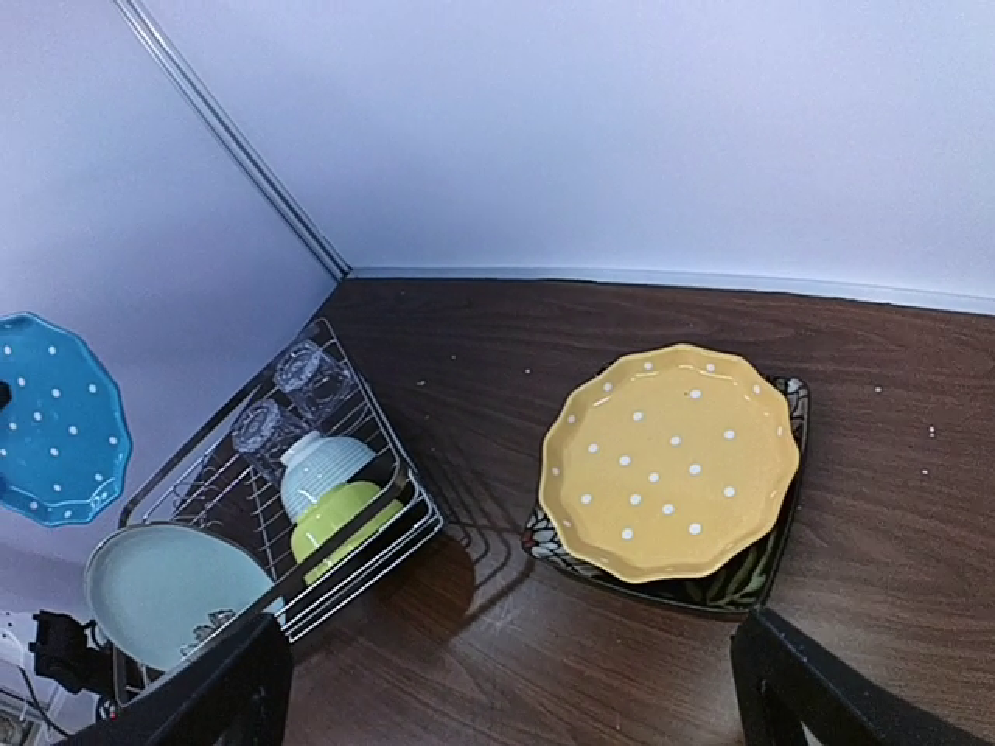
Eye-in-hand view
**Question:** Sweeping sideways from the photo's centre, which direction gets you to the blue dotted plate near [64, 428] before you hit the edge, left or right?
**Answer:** left

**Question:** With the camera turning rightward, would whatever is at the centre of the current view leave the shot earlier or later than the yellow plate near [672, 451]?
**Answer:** earlier

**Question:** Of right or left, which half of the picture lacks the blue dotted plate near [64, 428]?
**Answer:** right

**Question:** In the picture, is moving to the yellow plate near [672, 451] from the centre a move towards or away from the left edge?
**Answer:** away from

